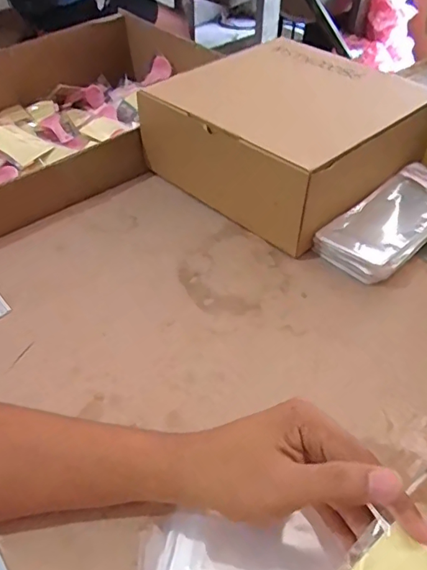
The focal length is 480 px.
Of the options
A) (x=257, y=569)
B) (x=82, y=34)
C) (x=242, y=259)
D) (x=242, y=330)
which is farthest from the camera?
(x=82, y=34)

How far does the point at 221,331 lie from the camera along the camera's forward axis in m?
0.439

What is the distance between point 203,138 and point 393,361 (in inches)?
11.44

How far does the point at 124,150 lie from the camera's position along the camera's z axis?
58.2cm

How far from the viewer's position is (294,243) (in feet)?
1.608

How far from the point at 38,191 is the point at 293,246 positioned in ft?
0.944

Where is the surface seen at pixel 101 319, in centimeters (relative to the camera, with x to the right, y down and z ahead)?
(-10.6, 3.3, 44.6)

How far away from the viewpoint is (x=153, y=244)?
0.520 meters

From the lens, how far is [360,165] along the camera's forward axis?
1.618 feet

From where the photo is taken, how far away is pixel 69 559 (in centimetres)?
31.5

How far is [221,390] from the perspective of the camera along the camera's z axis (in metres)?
0.397

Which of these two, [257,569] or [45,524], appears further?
[257,569]

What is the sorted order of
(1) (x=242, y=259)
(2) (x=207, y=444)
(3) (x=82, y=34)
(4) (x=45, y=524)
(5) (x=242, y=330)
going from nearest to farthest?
(2) (x=207, y=444)
(4) (x=45, y=524)
(5) (x=242, y=330)
(1) (x=242, y=259)
(3) (x=82, y=34)

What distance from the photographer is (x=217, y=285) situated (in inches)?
18.81

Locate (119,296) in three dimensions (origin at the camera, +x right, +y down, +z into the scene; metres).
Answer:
(-0.092, 0.011, 0.463)

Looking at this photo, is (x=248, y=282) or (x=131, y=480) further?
(x=248, y=282)

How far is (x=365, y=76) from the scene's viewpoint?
58.4 centimetres

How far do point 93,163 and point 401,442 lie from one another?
438 millimetres

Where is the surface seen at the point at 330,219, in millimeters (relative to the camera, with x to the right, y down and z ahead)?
(124, -68, 505)

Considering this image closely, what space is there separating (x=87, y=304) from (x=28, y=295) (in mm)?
63

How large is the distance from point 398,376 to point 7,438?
31.0 centimetres

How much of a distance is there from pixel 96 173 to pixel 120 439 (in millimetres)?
363

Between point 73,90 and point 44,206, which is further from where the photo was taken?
point 73,90
